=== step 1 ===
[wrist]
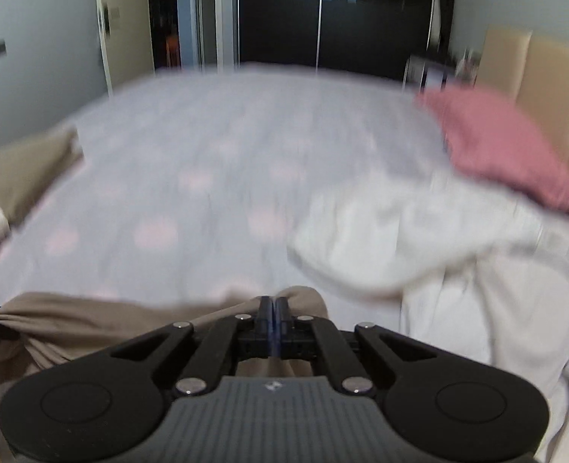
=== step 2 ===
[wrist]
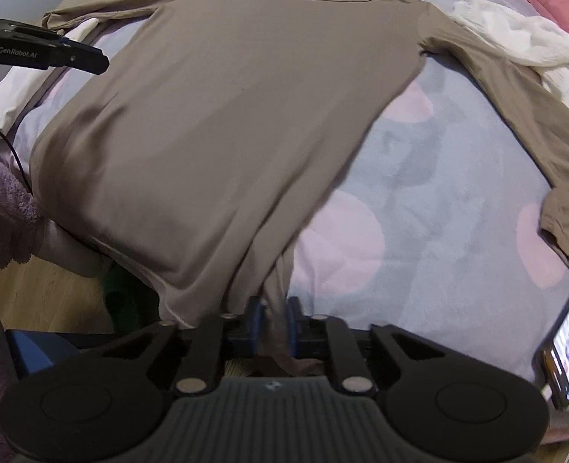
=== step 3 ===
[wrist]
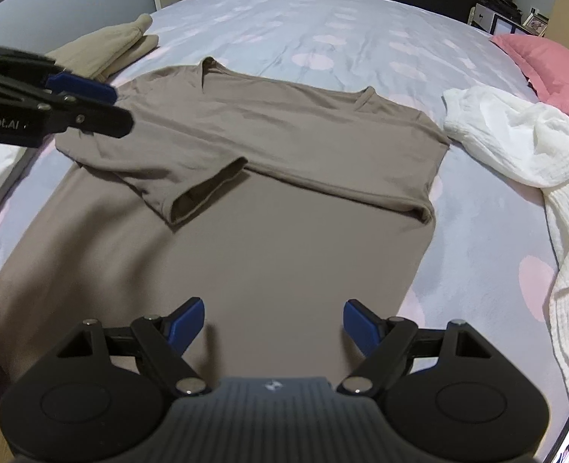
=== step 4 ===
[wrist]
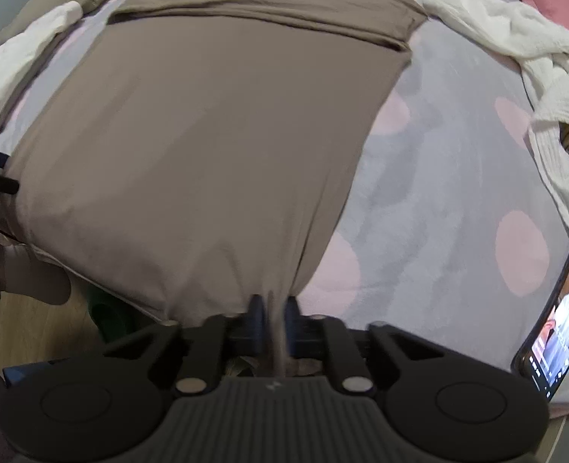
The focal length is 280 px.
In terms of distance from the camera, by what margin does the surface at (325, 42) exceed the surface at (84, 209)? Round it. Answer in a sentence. The surface at (325, 42) sits deeper in the scene than the surface at (84, 209), by 4 centimeters.
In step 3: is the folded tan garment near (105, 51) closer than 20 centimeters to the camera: No.
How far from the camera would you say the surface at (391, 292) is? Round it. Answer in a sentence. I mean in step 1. The surface at (391, 292) appears at a camera distance of 33 centimeters.
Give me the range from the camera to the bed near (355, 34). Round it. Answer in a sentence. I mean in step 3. In camera coordinates, the bed near (355, 34) has a depth of 53 centimeters.
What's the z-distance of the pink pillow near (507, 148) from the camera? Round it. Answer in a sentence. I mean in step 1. The scene depth at the pink pillow near (507, 148) is 57 centimeters.
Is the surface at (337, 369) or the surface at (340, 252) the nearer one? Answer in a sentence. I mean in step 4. Weighing the surface at (337, 369) against the surface at (340, 252) for camera distance, the nearer is the surface at (337, 369).
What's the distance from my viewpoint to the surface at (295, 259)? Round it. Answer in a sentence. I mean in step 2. From the look of it, the surface at (295, 259) is 17 centimeters from the camera.
